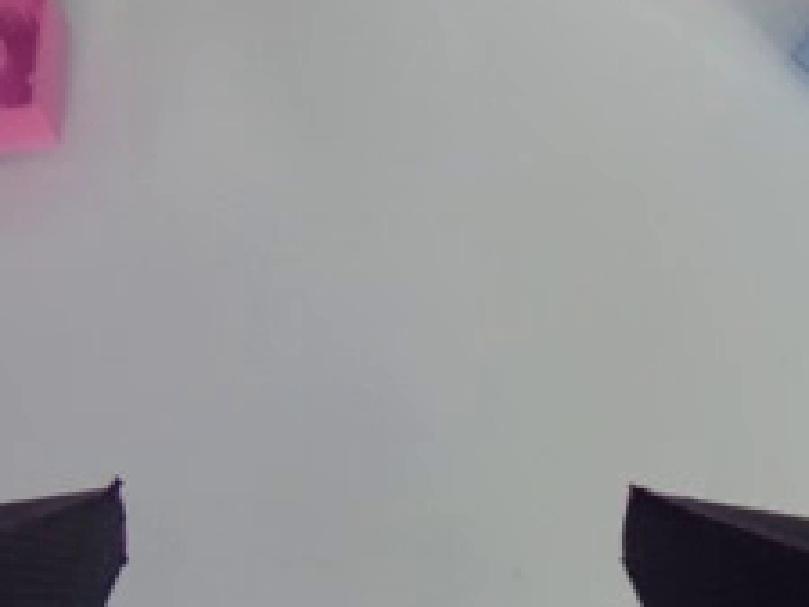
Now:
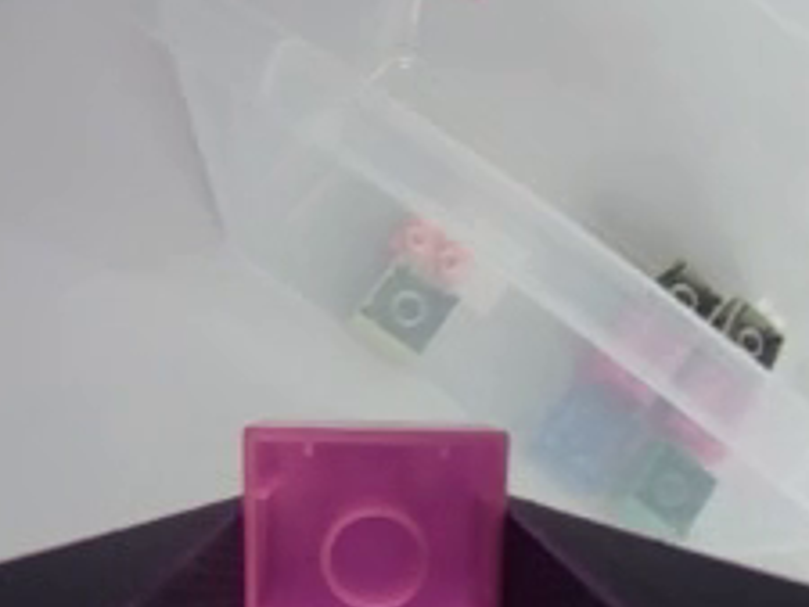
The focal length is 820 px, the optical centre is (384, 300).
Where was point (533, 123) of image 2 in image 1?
out of view
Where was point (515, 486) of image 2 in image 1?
[783, 101]
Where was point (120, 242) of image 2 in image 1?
out of view
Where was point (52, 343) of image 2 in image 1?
out of view
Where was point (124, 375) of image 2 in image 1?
out of view
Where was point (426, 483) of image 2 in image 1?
moved
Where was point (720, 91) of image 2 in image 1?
out of view
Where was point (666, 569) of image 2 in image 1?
on the gripper
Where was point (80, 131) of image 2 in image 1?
out of view
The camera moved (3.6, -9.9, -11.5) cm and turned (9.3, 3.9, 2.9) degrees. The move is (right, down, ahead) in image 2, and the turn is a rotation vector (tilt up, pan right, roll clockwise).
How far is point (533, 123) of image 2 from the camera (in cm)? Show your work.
Match in image 1: out of view, so can't triangulate
Depth by eye ≈ 39.6 cm
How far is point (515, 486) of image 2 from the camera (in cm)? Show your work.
Match in image 1: (783, 101)
Lens distortion: too large to triangulate
Depth by eye ≈ 31.8 cm
